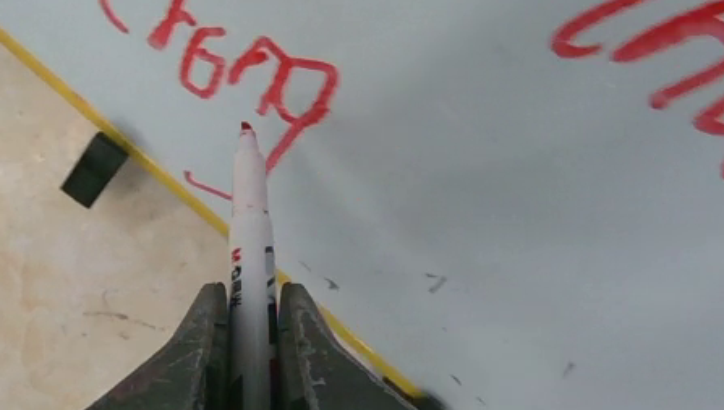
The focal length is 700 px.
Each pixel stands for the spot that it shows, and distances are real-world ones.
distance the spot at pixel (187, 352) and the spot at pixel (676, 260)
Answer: 4.9 inches.
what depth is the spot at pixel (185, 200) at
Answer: 9.6 inches.
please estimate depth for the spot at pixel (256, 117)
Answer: 7.9 inches.
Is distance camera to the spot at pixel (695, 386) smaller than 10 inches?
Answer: Yes.
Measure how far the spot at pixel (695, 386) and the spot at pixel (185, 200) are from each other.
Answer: 6.5 inches.
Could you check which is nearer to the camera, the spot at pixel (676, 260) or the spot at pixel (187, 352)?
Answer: The spot at pixel (187, 352).
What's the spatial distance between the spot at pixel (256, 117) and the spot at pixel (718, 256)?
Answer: 4.8 inches.
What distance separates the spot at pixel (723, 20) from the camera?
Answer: 5.3 inches.
